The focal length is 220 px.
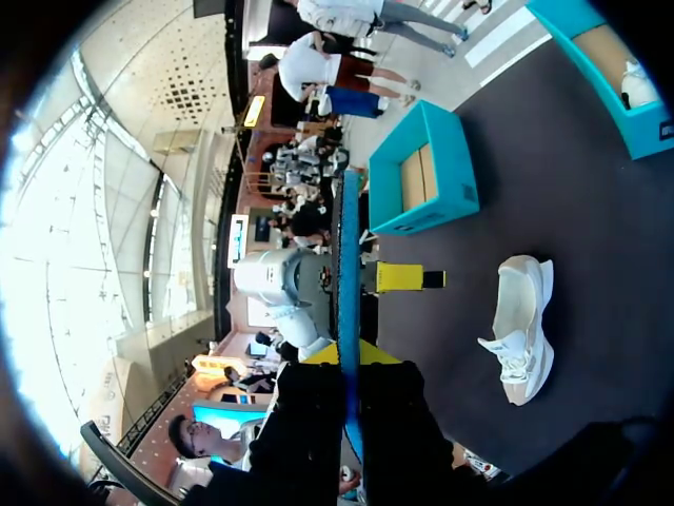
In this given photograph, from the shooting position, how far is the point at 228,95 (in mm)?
4384

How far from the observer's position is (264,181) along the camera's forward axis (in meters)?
6.834

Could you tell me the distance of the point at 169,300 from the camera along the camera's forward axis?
4.550 metres

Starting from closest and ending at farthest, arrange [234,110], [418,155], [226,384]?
[418,155] → [226,384] → [234,110]

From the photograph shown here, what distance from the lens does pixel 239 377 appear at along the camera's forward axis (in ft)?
7.590

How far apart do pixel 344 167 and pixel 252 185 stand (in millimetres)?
4360

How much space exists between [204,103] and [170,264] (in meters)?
4.715

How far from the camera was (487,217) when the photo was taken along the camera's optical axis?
447mm

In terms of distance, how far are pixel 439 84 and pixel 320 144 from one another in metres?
3.300

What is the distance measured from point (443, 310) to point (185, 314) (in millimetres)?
7189

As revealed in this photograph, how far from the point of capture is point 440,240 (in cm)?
61.6

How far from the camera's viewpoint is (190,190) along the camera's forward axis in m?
4.993

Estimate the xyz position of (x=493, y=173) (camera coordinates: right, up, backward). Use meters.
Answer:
(0.333, 0.202, -0.416)

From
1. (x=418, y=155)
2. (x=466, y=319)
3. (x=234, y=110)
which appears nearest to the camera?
(x=466, y=319)

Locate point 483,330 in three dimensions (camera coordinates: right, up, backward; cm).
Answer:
(31.2, -16.8, -43.8)

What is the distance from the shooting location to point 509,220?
0.385m

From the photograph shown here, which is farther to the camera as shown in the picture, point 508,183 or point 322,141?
point 322,141

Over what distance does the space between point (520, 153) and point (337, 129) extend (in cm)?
521.6

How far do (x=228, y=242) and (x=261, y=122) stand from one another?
411.7cm

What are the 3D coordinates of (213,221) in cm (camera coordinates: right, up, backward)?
(-469.9, 127.3, -640.8)

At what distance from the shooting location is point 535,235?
0.322m

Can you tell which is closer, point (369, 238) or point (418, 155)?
point (418, 155)

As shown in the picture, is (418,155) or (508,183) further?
(418,155)
